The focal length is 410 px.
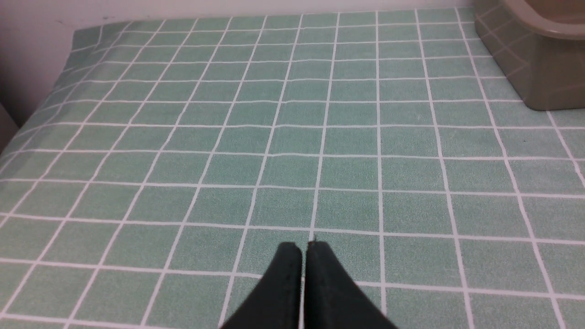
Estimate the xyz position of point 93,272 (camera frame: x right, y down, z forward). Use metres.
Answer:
(-0.139, 0.071, 0.287)

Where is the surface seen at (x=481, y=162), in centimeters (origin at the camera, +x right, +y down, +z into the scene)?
(14.8, -0.6, 33.0)

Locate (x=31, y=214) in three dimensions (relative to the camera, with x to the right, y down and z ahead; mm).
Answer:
(-210, 36, 331)

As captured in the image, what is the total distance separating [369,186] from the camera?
0.321 meters

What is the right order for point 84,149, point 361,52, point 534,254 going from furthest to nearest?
point 361,52 → point 84,149 → point 534,254

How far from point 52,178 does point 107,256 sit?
0.114 meters

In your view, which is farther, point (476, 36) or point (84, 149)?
point (476, 36)

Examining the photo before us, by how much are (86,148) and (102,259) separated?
13.6 cm

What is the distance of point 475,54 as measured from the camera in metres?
0.443

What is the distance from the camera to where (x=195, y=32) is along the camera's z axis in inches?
21.24

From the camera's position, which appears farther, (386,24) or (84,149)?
(386,24)

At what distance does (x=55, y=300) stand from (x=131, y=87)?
0.842 ft

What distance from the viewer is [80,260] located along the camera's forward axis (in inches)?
11.62

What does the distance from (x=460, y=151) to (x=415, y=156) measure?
0.037 metres

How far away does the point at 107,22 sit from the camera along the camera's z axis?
59.5 centimetres

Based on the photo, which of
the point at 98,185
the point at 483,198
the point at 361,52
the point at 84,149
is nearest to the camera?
the point at 483,198

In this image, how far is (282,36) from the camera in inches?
20.16

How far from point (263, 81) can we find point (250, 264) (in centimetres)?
22.7

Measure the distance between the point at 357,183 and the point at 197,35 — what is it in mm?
327

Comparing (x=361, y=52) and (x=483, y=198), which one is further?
(x=361, y=52)

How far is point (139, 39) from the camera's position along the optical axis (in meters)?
0.541

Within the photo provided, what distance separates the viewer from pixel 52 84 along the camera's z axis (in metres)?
0.682

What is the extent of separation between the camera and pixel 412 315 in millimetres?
247
